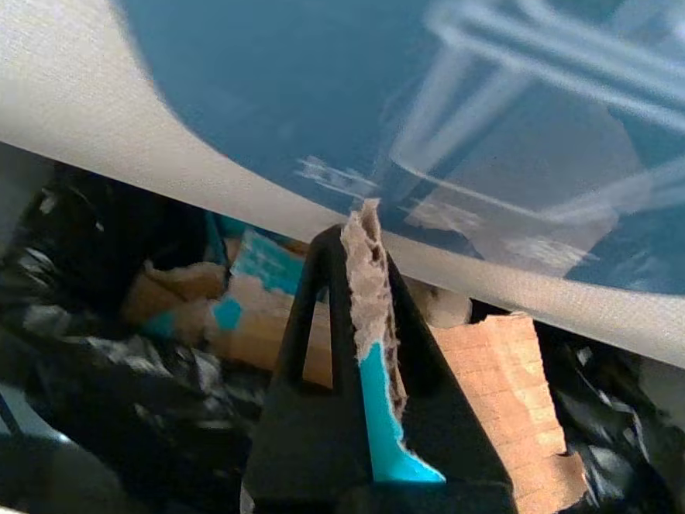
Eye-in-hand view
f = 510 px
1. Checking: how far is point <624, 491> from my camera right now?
Estimated at 25.4 cm.
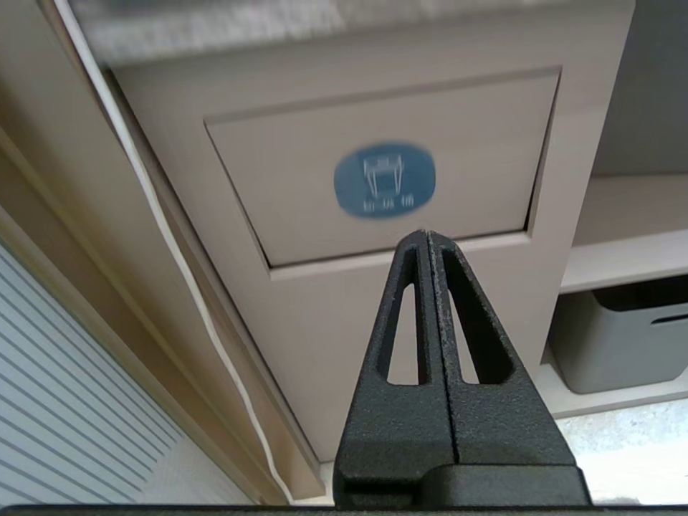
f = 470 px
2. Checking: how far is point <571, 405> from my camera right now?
Estimated at 88.6 cm.
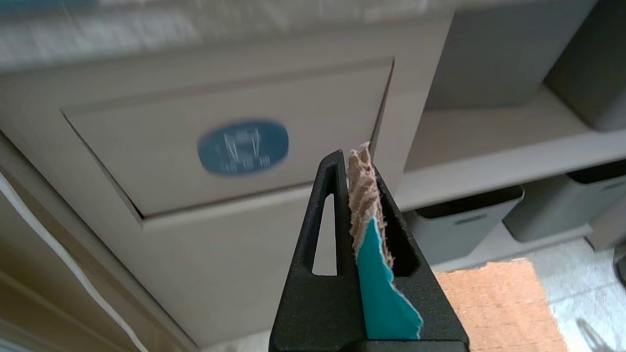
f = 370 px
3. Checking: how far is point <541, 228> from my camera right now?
Estimated at 96.5 cm.
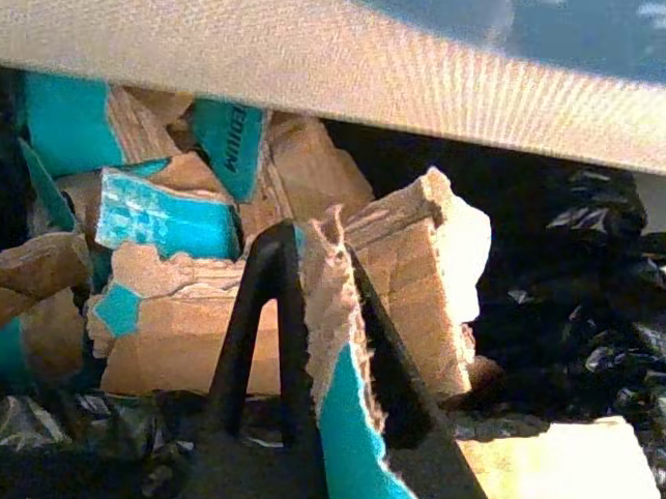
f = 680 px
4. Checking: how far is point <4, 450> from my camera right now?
Estimated at 15.9 cm.
